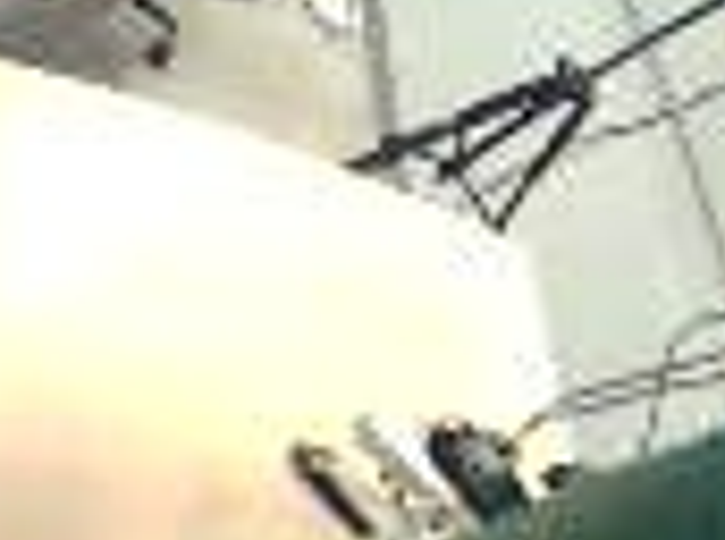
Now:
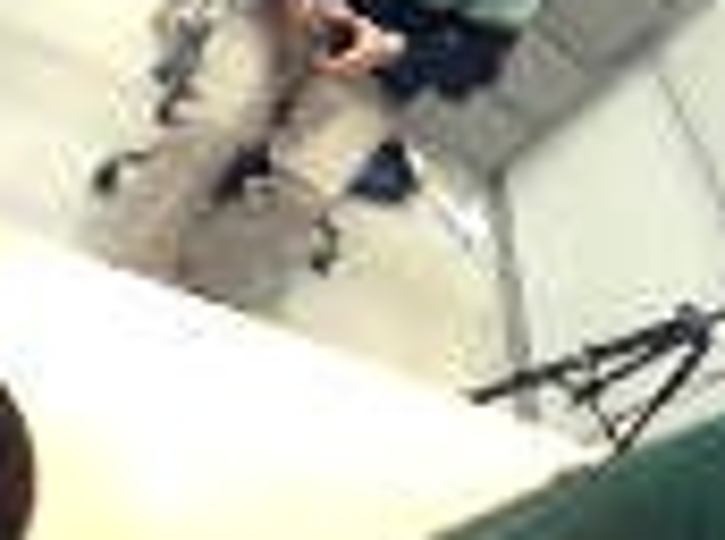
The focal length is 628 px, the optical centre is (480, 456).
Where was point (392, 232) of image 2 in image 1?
[246, 23]
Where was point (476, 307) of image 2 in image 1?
[345, 102]
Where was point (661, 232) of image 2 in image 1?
[548, 7]
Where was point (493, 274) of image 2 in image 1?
[364, 64]
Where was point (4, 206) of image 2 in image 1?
out of view
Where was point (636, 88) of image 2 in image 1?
out of view
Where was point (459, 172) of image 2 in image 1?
out of view
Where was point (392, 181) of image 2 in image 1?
out of view
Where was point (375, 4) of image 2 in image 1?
out of view
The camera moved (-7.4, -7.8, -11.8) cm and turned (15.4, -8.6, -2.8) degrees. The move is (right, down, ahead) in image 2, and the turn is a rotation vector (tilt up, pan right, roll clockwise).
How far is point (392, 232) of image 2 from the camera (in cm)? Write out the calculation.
In image 1: (246, 23)
Lens distortion: too large to triangulate
Depth: about 198.4 cm
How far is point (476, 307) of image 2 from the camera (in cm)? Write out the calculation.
In image 1: (345, 102)
Lens distortion: too large to triangulate
Depth: about 213.5 cm
